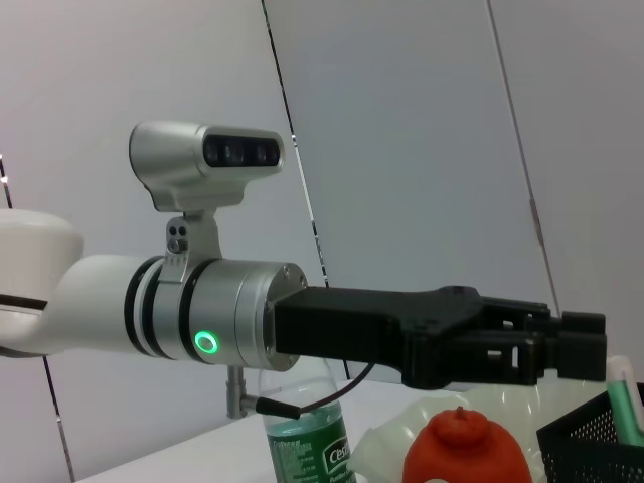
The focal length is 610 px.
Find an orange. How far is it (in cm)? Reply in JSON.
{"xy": [465, 454], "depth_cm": 42.1}
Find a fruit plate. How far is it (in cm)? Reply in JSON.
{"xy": [397, 447], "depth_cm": 49.1}
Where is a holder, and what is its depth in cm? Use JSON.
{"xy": [594, 447], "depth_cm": 24.9}
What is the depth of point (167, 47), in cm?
88.1
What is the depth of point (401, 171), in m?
0.770
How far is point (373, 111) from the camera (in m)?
0.797
